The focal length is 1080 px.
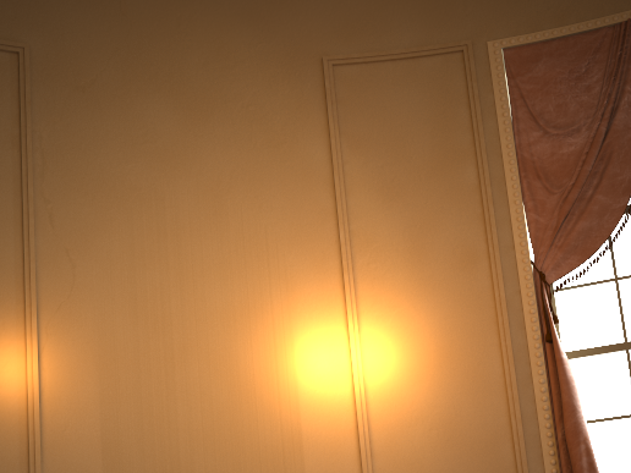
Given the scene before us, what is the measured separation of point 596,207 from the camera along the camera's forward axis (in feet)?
15.5

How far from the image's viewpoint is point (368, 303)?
15.7 ft

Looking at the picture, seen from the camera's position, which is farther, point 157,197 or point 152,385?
point 157,197

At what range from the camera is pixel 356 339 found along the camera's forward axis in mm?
4725

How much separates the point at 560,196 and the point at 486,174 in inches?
13.7

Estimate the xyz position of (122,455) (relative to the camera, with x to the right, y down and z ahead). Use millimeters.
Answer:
(-790, 896, 4387)

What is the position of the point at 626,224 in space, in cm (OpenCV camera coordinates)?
(141, -5, 493)

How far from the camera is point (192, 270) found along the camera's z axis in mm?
4748

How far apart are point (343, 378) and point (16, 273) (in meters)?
1.44

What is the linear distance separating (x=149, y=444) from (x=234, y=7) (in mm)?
2103

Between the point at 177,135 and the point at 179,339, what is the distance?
3.11ft

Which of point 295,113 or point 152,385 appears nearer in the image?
point 152,385

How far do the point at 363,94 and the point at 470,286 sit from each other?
1.04 metres

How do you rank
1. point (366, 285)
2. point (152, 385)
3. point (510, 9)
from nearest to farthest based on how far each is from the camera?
point (152, 385)
point (366, 285)
point (510, 9)

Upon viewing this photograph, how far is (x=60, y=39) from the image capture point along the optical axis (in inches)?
194

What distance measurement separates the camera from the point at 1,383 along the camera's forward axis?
4300 mm

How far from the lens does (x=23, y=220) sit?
4.56m

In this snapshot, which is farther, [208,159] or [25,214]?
[208,159]

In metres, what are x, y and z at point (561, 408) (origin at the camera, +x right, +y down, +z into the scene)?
(1.04, 0.72, 4.51)

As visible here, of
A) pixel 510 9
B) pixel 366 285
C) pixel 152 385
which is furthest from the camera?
pixel 510 9

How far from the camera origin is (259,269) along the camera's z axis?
481 cm

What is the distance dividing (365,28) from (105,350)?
1.96 m

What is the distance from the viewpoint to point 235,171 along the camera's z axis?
195 inches
